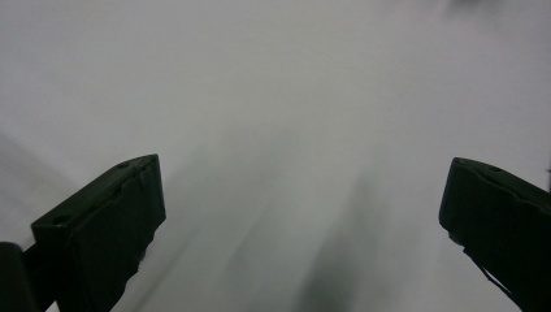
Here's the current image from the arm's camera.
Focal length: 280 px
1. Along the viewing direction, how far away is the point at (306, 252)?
Somewhere near 13.6 cm.
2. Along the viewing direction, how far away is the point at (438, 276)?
Somewhere near 13.4 cm.
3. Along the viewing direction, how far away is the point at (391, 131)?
Somewhere near 17.2 cm.
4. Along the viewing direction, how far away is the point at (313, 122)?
Somewhere near 17.3 cm.
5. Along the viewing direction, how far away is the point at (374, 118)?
Somewhere near 17.7 cm.
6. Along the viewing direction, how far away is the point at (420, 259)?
Somewhere near 13.7 cm.
